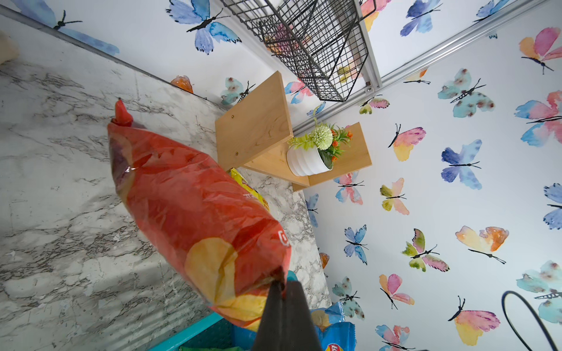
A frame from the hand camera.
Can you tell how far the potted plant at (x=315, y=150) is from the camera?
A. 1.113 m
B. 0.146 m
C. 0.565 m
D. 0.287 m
C
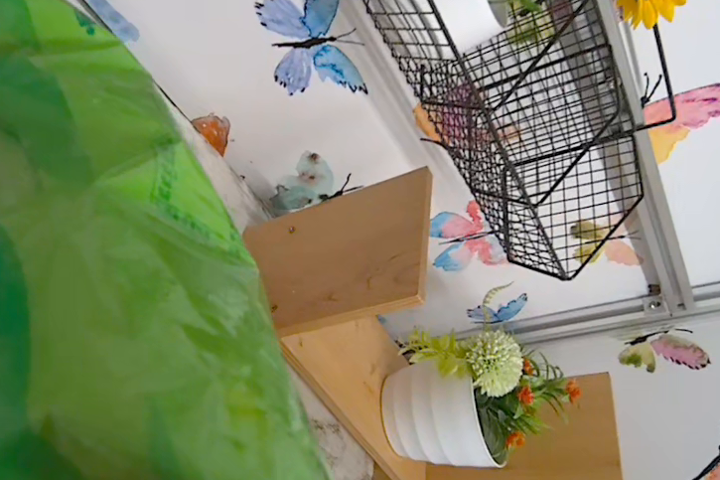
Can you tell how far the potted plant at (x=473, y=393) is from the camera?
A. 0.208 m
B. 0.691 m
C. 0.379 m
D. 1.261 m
B
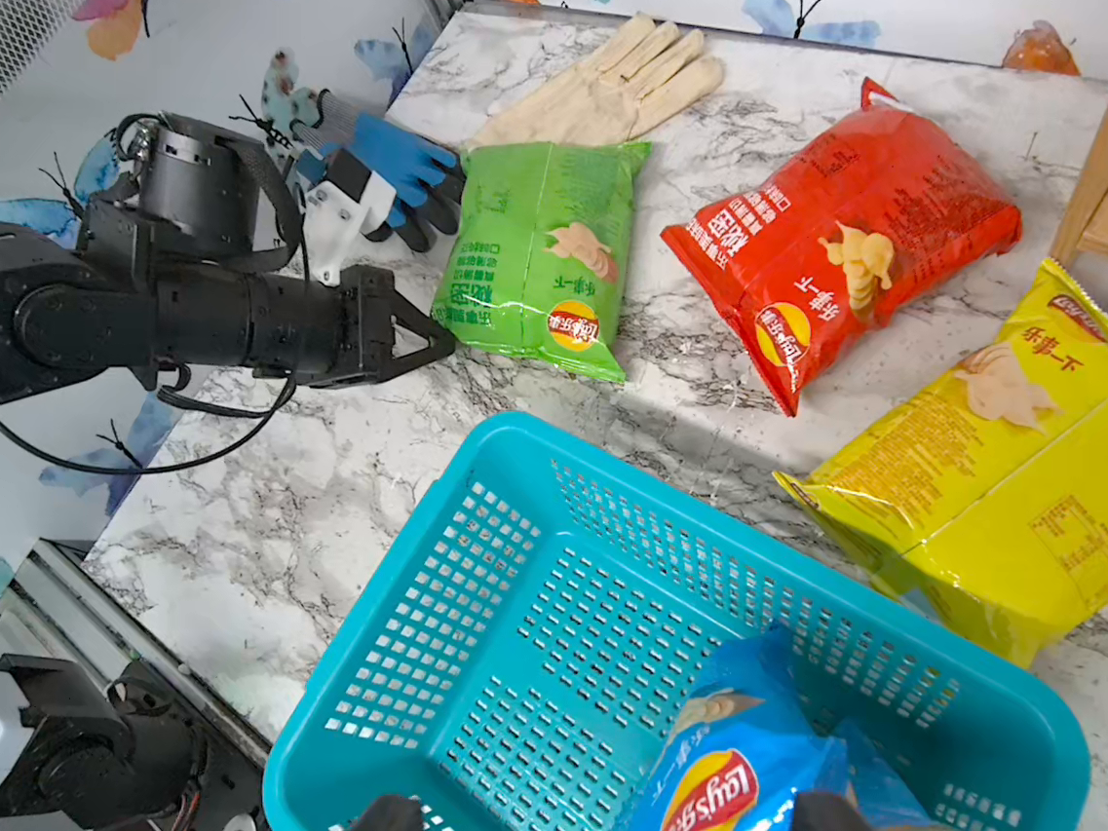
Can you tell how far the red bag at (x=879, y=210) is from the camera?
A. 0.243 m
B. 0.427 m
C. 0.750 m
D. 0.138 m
B
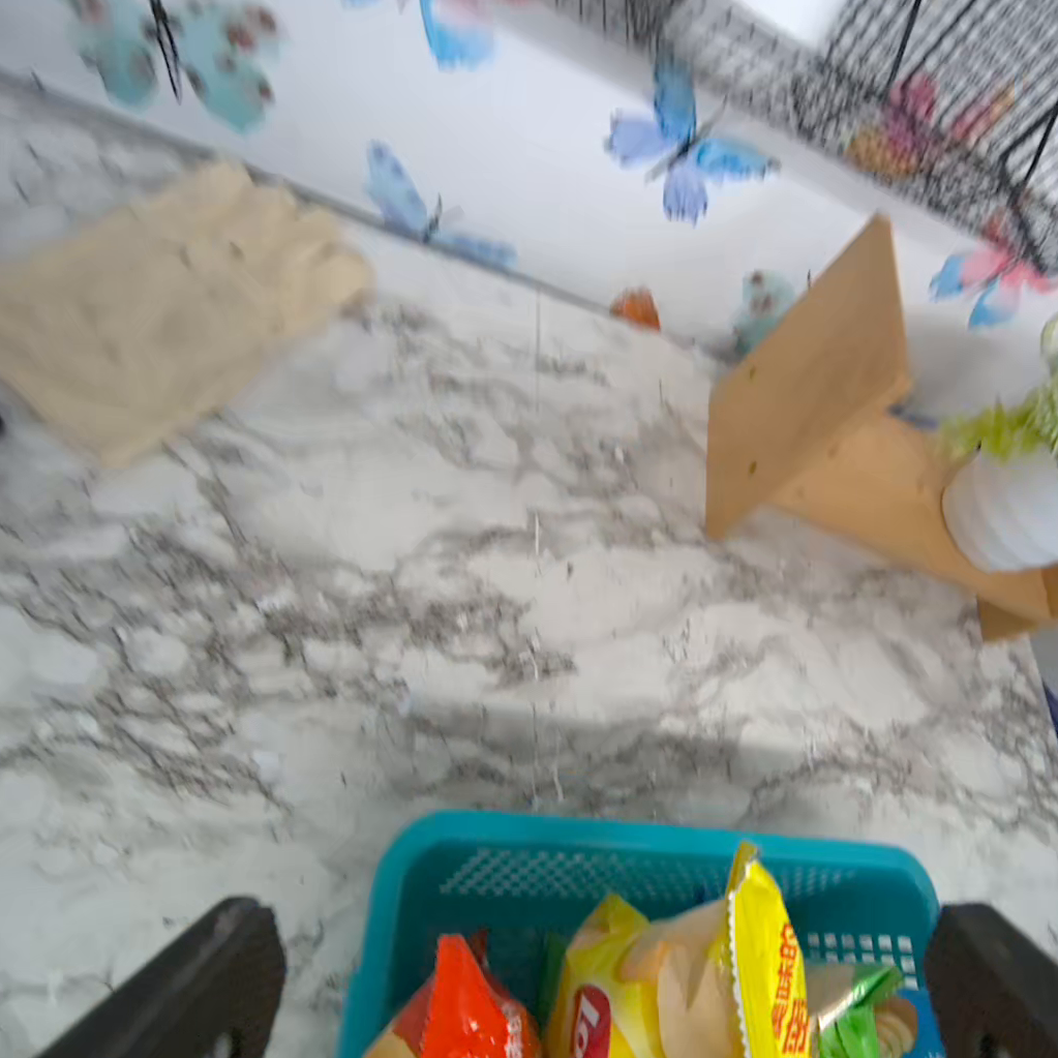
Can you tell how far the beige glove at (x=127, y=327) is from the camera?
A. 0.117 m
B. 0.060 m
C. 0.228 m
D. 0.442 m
D
